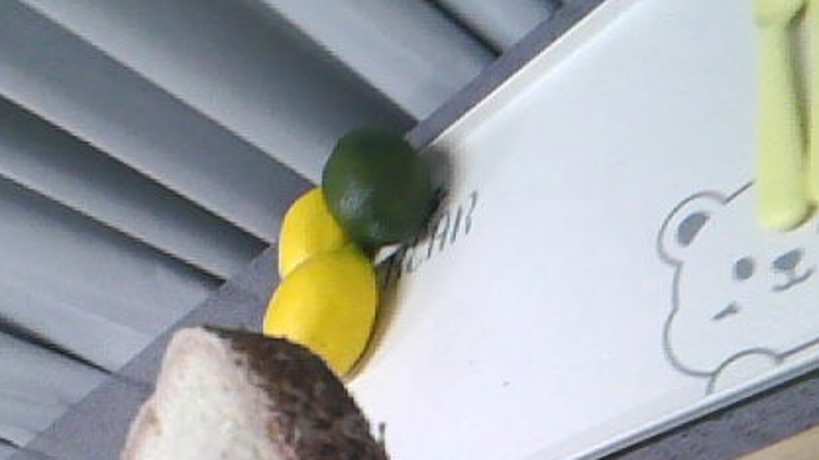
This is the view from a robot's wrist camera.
the lime near (376, 181) width across:
7.2cm
